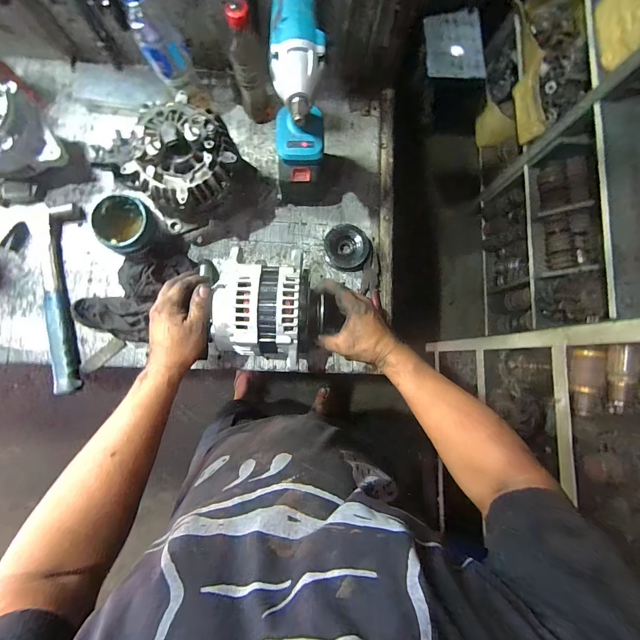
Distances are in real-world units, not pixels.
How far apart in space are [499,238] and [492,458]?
1295 millimetres

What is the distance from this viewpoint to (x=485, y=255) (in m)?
1.47

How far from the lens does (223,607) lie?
21.9 centimetres

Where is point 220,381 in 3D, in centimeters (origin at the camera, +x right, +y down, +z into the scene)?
(-42.2, 26.0, 137.7)

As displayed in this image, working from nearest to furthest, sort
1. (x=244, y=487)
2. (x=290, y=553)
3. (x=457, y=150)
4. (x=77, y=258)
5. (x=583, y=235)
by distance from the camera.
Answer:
(x=290, y=553) → (x=244, y=487) → (x=77, y=258) → (x=583, y=235) → (x=457, y=150)

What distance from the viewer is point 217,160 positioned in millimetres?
460

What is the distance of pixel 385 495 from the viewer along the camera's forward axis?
1.237ft

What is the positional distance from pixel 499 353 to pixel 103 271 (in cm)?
104.5

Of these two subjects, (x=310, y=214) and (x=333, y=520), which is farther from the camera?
(x=310, y=214)

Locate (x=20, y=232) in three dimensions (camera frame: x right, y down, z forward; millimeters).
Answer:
(-536, -156, 581)

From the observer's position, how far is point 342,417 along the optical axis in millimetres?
1464

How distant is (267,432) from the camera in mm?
445

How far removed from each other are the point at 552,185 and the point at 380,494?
1.25 metres

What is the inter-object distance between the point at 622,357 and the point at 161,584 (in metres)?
0.84

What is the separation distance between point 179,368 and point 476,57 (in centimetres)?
144.0

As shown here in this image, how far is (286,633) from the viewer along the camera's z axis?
7.73 inches

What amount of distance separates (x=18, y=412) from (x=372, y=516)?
1822 millimetres

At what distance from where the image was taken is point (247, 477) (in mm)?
341

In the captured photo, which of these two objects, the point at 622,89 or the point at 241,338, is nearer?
the point at 241,338

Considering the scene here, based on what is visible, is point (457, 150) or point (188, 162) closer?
point (188, 162)

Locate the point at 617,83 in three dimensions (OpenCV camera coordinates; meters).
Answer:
(0.776, -0.616, 0.848)

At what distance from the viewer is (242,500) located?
12.29 inches

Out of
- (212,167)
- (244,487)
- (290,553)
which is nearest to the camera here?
(290,553)
